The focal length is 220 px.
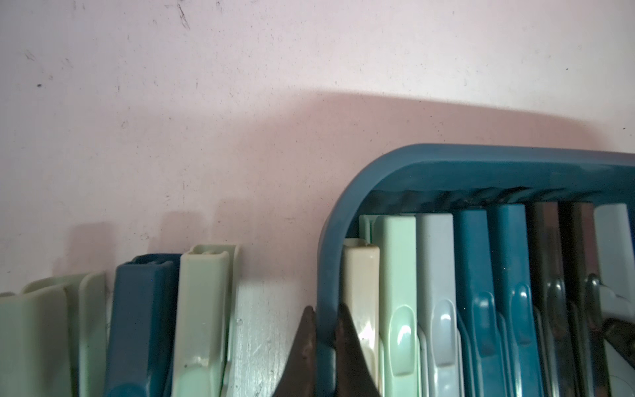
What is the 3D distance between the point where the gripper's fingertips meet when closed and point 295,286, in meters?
0.055

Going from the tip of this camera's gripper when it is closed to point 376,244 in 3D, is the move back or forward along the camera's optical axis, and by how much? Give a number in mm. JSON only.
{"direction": "forward", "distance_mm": 30}

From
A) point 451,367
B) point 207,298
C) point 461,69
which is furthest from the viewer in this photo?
point 461,69

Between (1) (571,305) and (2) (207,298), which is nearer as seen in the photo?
(2) (207,298)

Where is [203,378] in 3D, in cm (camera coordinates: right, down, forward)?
(-5.4, 8.0, 10.4)

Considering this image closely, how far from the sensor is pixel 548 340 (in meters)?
0.143

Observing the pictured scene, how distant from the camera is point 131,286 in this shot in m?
0.102

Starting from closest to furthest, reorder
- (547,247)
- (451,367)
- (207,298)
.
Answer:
(207,298) → (451,367) → (547,247)

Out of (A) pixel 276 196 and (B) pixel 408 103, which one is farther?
(B) pixel 408 103

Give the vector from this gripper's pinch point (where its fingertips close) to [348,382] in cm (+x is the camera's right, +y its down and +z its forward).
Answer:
(0.8, -0.3, -3.5)

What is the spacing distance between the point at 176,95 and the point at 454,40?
0.224m

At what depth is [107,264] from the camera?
0.411 feet

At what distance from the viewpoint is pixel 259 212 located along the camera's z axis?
0.477 ft

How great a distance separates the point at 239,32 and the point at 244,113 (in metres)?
0.053

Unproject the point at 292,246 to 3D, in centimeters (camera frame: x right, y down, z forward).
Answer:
(-1.7, 3.2, 14.9)

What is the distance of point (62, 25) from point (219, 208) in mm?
135

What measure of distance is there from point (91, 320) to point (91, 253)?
33 millimetres

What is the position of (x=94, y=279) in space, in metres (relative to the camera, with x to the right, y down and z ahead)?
(-0.117, 0.041, 0.116)

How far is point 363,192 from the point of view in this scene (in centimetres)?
9.0

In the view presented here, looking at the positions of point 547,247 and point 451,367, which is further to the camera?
point 547,247

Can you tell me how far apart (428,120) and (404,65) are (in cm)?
4.6

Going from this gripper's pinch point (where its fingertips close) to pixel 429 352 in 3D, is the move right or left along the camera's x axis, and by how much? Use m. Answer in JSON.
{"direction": "right", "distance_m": 0.062}

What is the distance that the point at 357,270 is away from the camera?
0.115m

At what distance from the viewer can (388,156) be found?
93mm

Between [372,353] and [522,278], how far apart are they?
106 mm

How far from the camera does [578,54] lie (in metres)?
0.225

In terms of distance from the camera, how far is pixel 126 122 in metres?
0.133
